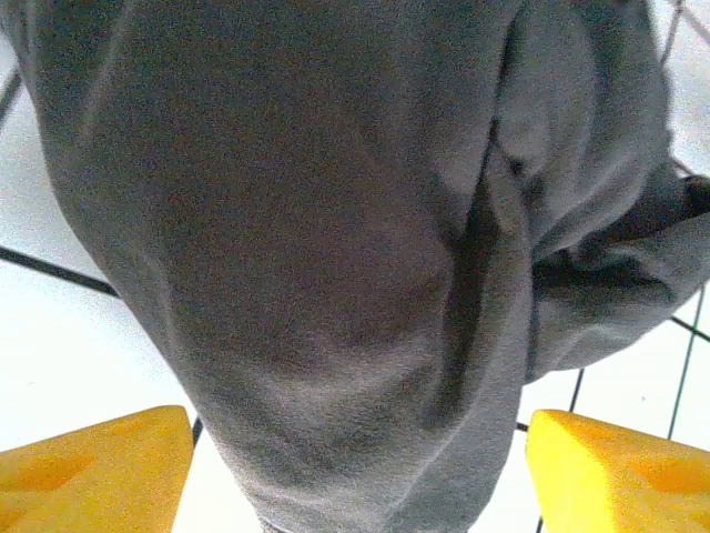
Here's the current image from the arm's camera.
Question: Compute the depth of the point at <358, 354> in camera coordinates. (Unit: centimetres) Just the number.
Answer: 14.0

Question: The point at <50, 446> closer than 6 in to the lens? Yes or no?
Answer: yes

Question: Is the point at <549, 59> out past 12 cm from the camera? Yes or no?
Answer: yes

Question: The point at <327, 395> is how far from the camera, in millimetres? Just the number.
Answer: 140

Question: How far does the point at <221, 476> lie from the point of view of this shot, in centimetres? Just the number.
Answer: 17.4

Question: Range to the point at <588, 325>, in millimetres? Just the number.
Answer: 170

